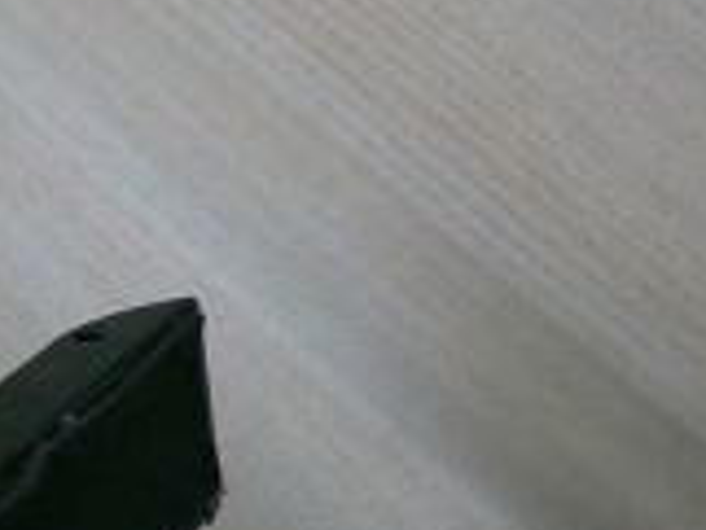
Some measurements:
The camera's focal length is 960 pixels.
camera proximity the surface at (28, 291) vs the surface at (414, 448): the surface at (414, 448)
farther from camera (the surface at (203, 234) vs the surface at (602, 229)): the surface at (203, 234)
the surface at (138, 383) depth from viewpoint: 3.3 inches
